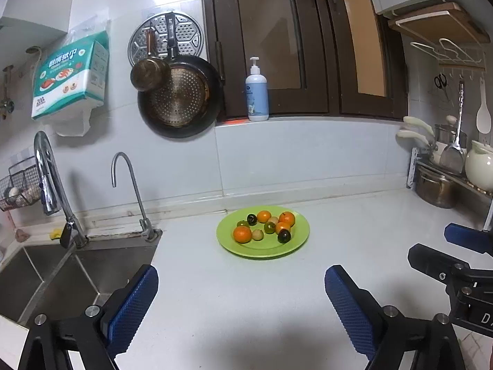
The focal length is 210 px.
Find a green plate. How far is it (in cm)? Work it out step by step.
Location: (268, 248)
Opposite edges: (216, 231), (309, 231)
Size in the image = 309 - 216 = 93 px
True size ~ 21.6 cm
Distance = focal length * true size / size in the image = 210 * 21.6 / 93 = 48.8 cm
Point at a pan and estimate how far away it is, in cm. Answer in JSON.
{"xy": [181, 109], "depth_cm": 47.2}
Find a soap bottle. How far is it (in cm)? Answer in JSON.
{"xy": [256, 83], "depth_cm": 49.9}
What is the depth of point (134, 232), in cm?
57.8
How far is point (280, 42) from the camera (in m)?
0.514
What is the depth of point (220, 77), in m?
0.523
